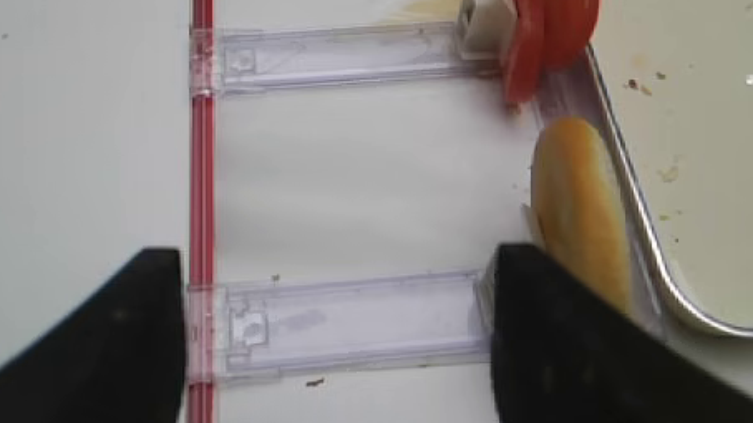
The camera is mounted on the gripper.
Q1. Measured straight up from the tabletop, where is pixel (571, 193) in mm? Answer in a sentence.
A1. It's 88 millimetres up.

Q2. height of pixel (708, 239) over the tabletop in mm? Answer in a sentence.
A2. It's 0 millimetres up.

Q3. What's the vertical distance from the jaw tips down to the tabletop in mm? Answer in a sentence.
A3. The drop is 208 millimetres.

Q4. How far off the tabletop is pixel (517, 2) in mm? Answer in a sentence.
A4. Its height is 47 millimetres.

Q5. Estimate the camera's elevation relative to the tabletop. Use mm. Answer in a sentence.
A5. The camera is at 325 millimetres.

